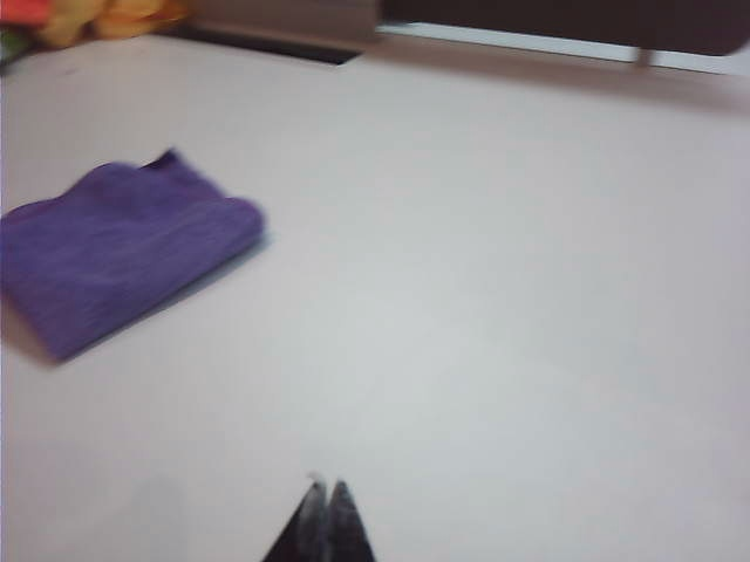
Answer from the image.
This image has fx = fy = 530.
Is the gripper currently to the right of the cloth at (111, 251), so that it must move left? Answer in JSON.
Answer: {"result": true}
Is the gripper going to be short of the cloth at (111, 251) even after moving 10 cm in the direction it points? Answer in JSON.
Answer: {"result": true}
